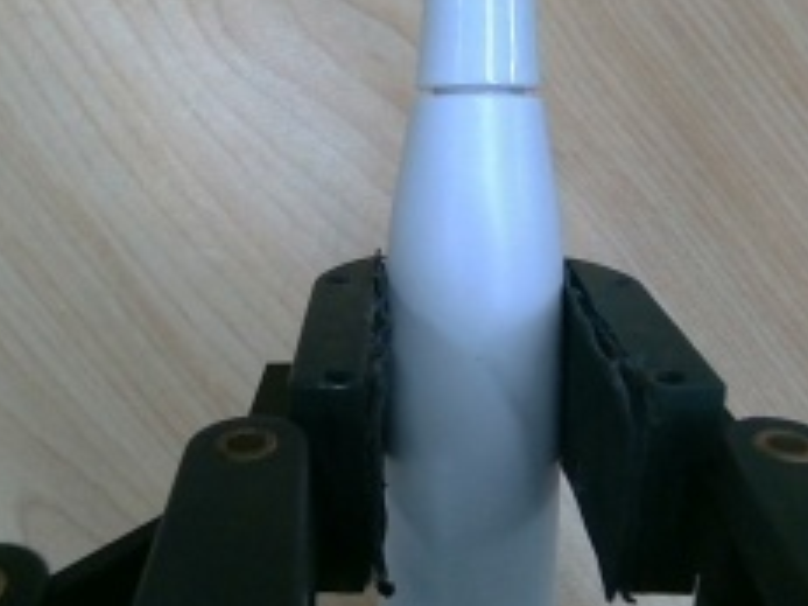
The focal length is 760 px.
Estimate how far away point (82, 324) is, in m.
0.159
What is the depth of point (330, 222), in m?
0.166
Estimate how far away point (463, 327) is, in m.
0.089
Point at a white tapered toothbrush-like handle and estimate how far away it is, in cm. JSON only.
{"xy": [473, 264], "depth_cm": 8.9}
